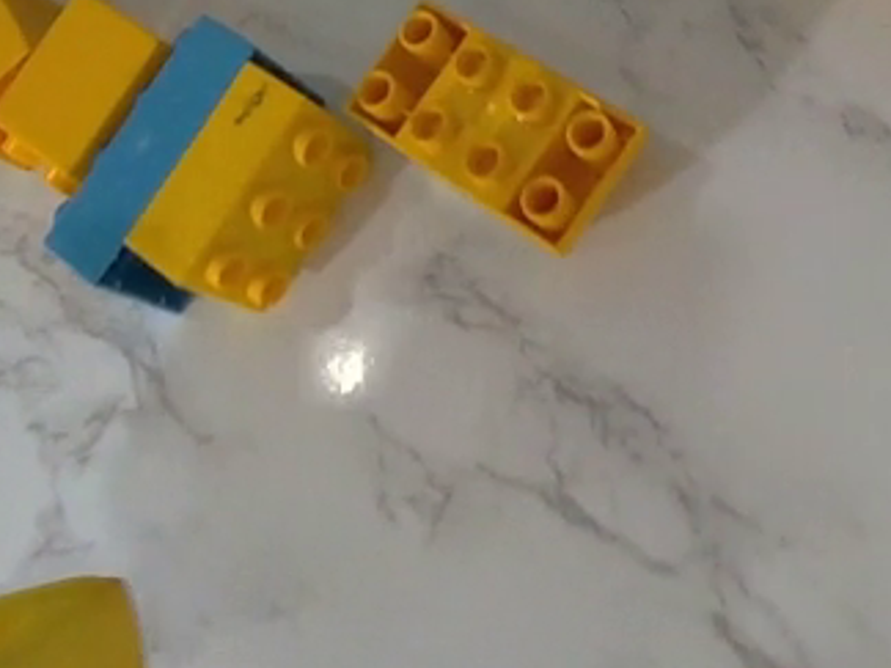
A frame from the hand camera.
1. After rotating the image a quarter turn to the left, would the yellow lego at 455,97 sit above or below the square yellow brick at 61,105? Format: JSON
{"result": "above"}
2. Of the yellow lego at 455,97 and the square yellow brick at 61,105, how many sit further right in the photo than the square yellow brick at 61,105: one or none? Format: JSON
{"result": "one"}
